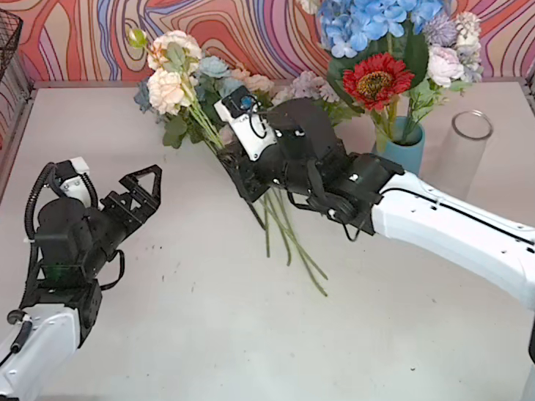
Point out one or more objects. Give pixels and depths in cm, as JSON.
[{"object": "red gerbera flower stem", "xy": [377, 83], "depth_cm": 76.6}]
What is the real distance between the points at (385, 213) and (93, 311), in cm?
37.7
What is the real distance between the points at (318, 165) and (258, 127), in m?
0.108
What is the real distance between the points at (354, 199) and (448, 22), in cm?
39.6
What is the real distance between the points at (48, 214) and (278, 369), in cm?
42.7
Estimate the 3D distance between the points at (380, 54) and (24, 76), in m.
0.845
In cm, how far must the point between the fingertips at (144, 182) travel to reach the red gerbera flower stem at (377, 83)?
39.4
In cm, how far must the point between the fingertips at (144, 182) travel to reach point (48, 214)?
21.1
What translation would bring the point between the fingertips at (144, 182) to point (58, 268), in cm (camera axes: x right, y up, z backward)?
-6.3, -8.9, 19.8
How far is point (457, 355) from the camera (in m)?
0.859
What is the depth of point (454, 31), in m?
0.826
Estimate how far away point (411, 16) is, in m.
0.662
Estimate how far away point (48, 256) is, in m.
0.649
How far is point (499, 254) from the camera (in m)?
0.497
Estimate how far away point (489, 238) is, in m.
0.510
